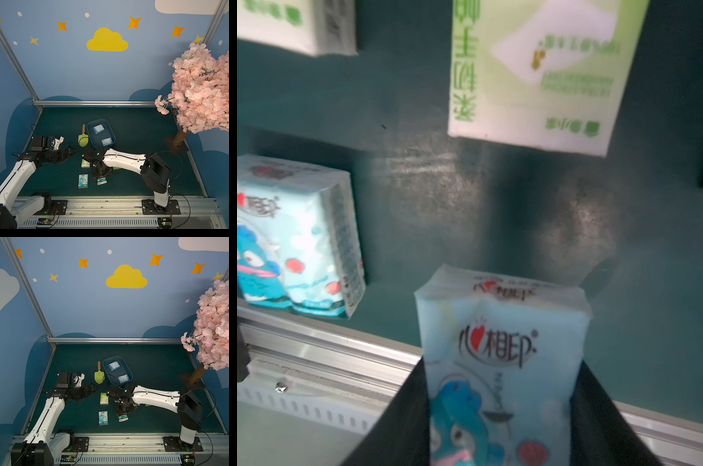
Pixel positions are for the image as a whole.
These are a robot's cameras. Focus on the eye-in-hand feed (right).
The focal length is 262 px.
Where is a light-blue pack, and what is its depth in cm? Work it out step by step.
Pixel: (501, 354)
Edge pixels: (424, 366), (580, 366)
Apparent span = 580 - 424 = 156 px
Real span ~ 4.3 cm
Depth = focal length * real span / apparent span = 262 * 4.3 / 156 = 7.2 cm
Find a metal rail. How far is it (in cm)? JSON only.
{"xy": [328, 343], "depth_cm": 19.0}
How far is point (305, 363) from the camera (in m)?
0.204
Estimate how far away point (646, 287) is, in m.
0.137
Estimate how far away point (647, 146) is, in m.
0.108
